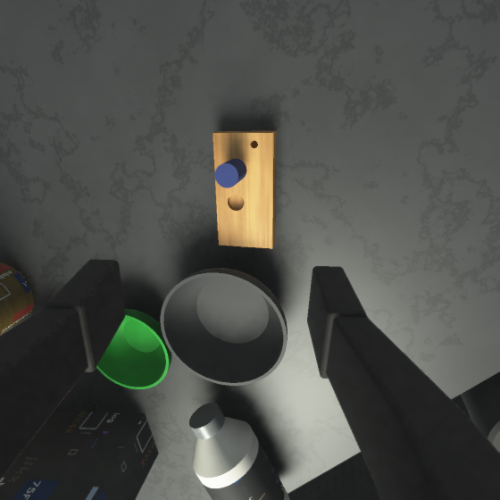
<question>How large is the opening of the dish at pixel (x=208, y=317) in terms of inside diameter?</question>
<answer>99 mm.</answer>
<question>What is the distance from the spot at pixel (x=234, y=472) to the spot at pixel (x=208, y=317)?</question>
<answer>134 mm.</answer>
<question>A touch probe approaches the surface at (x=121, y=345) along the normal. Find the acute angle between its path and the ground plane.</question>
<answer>54 deg.</answer>
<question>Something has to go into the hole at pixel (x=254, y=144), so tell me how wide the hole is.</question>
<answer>5 mm.</answer>
